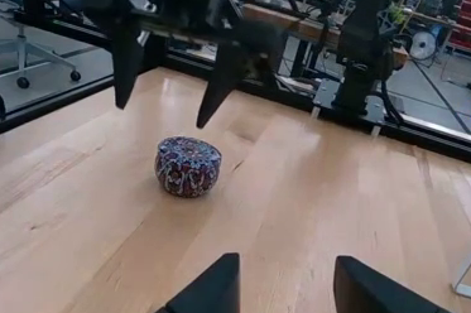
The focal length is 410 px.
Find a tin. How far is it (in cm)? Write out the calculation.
Pixel: (188, 165)
Opposite edges: (156, 162), (218, 172)
Size in the image = √((218 - 156)² + (172 - 162)²) = 63 px
True size ≈ 5.8 cm
Distance from the camera = focal length · true size / size in the image = 410 · 5.8 / 63 = 37.7 cm
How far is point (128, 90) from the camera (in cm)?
38.9
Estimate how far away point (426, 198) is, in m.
0.52
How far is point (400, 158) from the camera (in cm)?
62.5
